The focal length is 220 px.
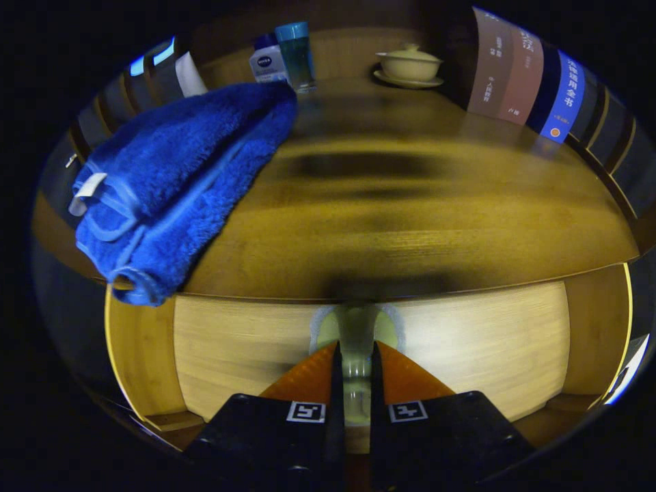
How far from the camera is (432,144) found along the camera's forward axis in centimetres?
12.0

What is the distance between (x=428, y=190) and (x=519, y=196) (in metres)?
0.060

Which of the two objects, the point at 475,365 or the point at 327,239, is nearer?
the point at 327,239

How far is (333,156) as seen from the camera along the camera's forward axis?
0.125 m

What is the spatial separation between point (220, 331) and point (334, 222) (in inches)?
7.91

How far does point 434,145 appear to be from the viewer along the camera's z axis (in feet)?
0.391

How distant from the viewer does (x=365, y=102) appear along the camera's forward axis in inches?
6.44

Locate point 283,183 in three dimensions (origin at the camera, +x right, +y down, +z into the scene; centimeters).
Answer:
(-2.6, -4.0, 11.9)

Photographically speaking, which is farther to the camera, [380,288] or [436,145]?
[436,145]

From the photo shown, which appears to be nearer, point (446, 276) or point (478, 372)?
point (446, 276)

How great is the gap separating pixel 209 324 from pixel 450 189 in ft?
0.871

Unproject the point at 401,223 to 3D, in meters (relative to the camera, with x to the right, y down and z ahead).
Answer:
(0.032, -0.012, 0.095)

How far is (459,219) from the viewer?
0.090 meters

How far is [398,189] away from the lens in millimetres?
104

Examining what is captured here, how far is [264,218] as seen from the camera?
109 millimetres

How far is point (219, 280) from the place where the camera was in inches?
3.78

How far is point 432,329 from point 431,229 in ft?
0.436
